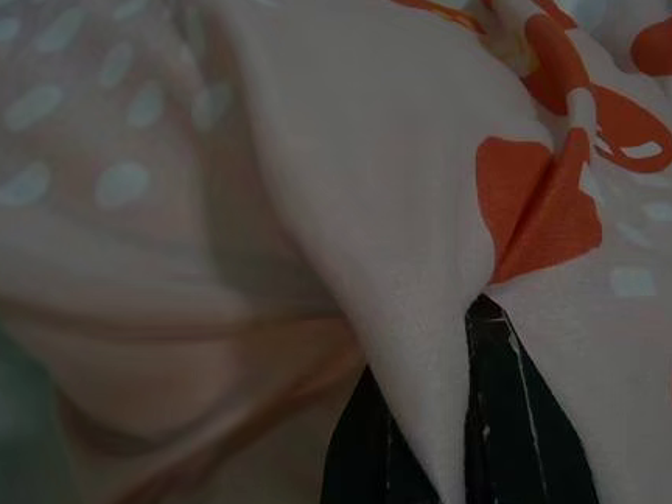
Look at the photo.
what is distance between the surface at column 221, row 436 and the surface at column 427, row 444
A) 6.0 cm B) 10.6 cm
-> A
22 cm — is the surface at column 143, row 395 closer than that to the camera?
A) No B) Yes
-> B
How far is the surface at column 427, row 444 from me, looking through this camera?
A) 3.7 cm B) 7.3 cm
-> B
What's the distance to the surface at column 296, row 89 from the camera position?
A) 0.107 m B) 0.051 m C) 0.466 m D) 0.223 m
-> A
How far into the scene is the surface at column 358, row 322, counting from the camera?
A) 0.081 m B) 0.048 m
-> A
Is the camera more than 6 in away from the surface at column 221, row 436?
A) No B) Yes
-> A
